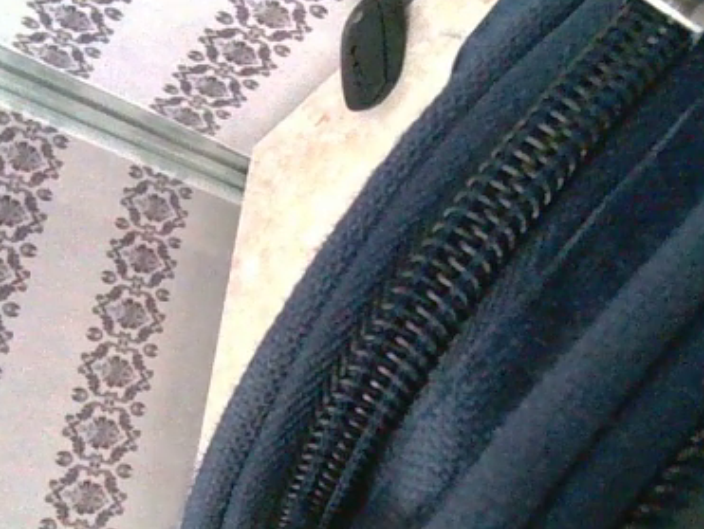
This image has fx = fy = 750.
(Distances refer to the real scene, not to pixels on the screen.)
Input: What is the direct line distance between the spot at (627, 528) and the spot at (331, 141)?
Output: 0.581 m.
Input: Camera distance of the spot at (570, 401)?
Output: 0.060 m.
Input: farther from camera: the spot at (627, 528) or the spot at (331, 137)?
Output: The spot at (331, 137).
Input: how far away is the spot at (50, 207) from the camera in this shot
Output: 0.716 m.
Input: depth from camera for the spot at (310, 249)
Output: 0.595 m.
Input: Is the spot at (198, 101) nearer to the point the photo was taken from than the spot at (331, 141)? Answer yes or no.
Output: No.
